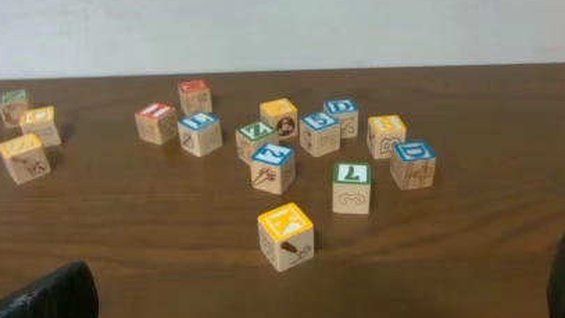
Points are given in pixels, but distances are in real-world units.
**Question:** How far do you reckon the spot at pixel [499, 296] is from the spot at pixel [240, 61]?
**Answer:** 437 mm

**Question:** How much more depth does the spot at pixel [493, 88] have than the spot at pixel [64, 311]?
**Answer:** 455 mm

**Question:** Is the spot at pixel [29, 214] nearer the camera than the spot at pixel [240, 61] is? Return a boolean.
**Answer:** True

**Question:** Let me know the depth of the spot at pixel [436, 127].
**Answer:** 470 mm

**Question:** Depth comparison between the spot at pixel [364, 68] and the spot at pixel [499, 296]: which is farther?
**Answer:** The spot at pixel [364, 68]

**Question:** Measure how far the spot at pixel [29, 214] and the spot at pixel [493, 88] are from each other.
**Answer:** 515 mm

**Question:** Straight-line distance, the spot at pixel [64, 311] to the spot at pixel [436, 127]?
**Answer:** 439 mm

